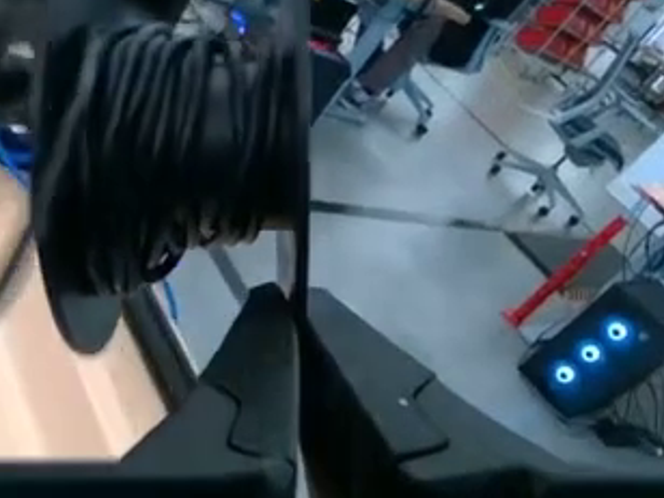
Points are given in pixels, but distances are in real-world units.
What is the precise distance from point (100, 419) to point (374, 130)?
3420 mm

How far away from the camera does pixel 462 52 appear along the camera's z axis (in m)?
3.644

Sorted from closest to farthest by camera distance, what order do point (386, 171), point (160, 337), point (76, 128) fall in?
1. point (76, 128)
2. point (160, 337)
3. point (386, 171)

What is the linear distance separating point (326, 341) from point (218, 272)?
6.561 feet

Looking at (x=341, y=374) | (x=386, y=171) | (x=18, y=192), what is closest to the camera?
(x=341, y=374)

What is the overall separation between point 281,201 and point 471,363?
8.256 ft

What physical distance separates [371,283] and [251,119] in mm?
2429

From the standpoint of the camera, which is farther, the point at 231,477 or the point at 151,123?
the point at 151,123

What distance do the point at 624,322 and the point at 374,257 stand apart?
853 mm

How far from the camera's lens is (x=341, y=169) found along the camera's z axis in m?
3.137

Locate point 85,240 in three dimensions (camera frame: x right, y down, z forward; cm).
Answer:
(-4.0, -0.1, 10.8)

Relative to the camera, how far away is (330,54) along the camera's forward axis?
9.549ft

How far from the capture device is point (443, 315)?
2.677m

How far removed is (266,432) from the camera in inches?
2.45

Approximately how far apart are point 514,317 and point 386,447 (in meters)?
3.009

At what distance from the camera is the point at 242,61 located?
10.9 cm

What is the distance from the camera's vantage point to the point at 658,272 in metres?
2.943

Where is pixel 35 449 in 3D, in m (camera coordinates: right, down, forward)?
(-0.168, 0.114, 0.379)

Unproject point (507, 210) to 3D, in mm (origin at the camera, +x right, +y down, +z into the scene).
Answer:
(945, -224, 4037)

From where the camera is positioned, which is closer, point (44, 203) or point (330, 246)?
point (44, 203)

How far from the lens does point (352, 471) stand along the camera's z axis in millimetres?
72

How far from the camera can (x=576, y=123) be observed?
417.9cm
